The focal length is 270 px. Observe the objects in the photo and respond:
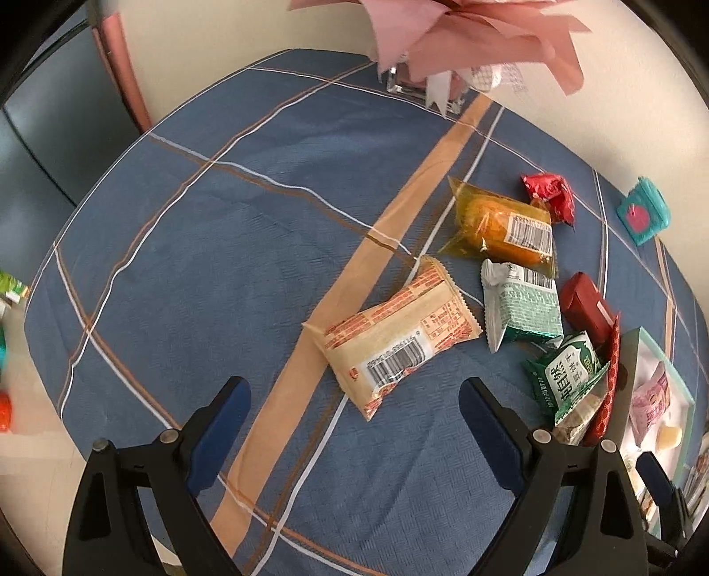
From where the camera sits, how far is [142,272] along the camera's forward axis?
18.6 centimetres

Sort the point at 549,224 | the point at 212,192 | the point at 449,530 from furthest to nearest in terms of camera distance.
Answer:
1. the point at 212,192
2. the point at 549,224
3. the point at 449,530

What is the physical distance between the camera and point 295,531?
13.0 centimetres

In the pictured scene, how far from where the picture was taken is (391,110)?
27.2 cm

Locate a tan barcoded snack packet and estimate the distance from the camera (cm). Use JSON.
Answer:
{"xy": [395, 341], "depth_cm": 14.2}

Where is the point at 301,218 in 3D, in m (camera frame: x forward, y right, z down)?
(0.206, -0.041, -0.069)

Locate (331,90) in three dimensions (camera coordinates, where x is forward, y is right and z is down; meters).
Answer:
(0.289, -0.030, -0.294)

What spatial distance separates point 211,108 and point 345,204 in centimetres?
28.8

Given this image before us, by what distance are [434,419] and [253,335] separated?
13.3 centimetres

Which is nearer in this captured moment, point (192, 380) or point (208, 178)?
point (192, 380)

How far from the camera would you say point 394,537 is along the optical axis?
13.1 cm

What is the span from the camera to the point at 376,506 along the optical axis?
140mm

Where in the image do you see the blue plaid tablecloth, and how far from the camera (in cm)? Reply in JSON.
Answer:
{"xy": [213, 266], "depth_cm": 18.9}

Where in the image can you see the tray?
(645, 337)

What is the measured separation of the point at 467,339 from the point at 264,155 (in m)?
0.247

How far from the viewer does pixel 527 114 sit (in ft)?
0.996

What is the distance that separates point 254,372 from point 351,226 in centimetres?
12.9

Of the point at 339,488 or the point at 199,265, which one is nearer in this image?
the point at 339,488

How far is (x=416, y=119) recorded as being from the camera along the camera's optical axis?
26.7 cm

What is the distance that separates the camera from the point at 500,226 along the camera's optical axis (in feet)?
0.564
